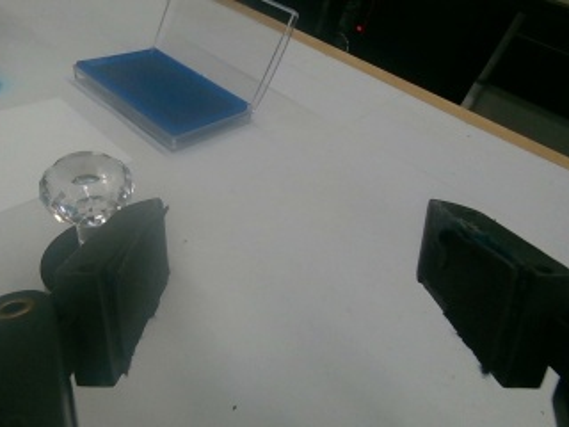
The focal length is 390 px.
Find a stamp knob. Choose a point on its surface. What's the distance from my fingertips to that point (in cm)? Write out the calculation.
Where the fingertips would meet: pixel (292, 235), depth ≈ 11.2 cm
Stamp knob: pixel (86, 187), depth ≈ 15.0 cm
Forward = object depth − fingertip depth = 15.0 − 11.2 = 3.8 cm
Right of the fingertips ≈ -7.7 cm
Down from the fingertips ≈ -1.6 cm
Total distance = √(forward² + right² + down²) = √(3.8² + (-7.7)² + (-1.6)²) = 8.7 cm
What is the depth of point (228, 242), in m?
0.235
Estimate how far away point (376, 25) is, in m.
1.886
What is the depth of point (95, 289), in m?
0.065
